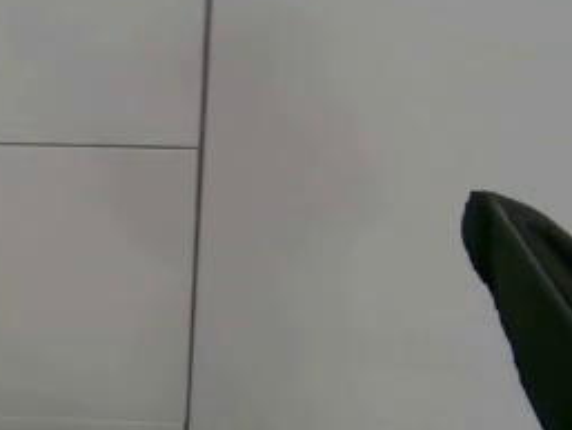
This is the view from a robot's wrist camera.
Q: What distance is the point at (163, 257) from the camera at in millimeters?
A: About 416 mm.
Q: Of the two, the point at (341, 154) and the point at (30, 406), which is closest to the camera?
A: The point at (341, 154).
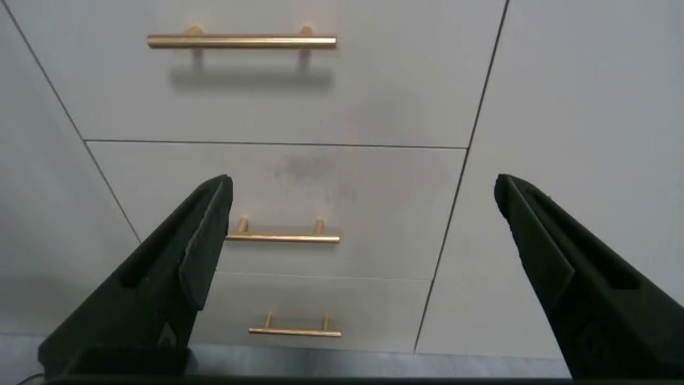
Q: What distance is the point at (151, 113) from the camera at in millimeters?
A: About 353 mm.
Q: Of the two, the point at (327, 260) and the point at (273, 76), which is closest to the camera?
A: The point at (273, 76).
